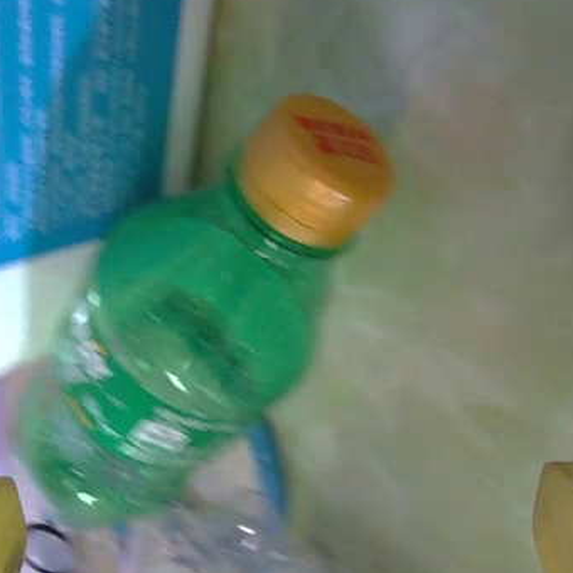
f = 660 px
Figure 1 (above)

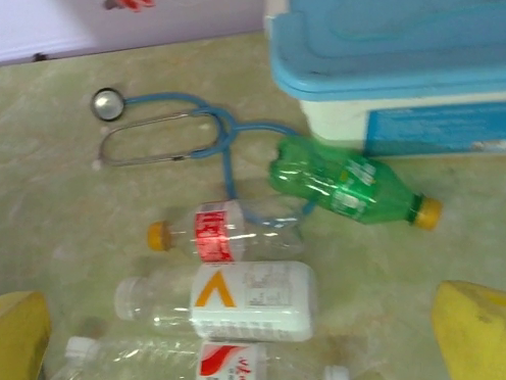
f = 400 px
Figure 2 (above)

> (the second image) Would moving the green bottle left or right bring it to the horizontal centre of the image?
left
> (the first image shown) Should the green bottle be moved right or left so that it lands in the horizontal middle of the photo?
right
